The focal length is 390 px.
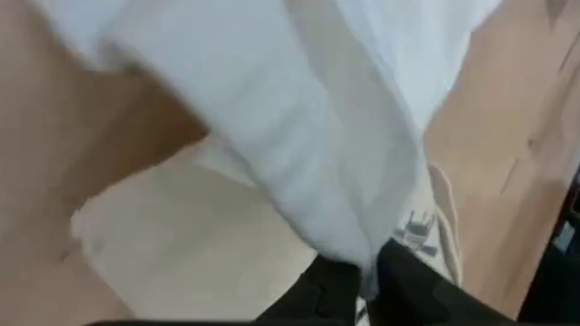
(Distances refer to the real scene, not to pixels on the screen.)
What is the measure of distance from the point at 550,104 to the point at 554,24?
0.08 meters

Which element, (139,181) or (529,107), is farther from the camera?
(529,107)

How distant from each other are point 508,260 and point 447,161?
6.13 inches

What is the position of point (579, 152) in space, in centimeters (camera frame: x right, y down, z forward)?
(34.7, -1.2, 44.3)

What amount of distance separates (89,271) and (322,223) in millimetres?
90

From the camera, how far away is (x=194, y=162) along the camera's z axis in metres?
0.15

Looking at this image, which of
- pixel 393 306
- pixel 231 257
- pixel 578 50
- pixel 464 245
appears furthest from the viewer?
pixel 578 50

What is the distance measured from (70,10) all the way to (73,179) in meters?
0.05

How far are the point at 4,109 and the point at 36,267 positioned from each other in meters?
0.05

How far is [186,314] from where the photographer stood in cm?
15.8

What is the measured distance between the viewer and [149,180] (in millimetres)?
146

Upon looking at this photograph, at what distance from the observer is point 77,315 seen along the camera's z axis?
5.32 inches

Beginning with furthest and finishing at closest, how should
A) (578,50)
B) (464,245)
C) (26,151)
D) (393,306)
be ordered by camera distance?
(578,50), (464,245), (26,151), (393,306)

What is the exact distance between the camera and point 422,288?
0.214 feet

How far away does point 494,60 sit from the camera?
0.30 m

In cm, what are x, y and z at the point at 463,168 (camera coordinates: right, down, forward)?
(13.0, 0.4, 28.3)

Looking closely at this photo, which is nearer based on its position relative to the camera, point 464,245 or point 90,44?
point 90,44

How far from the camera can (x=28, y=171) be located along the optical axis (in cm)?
12.3

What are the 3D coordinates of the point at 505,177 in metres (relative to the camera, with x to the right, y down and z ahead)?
(0.188, 0.013, 0.327)

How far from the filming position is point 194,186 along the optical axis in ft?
0.51

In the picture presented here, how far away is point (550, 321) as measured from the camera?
411 millimetres

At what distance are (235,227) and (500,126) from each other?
252 mm

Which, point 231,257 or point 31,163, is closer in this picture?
point 31,163
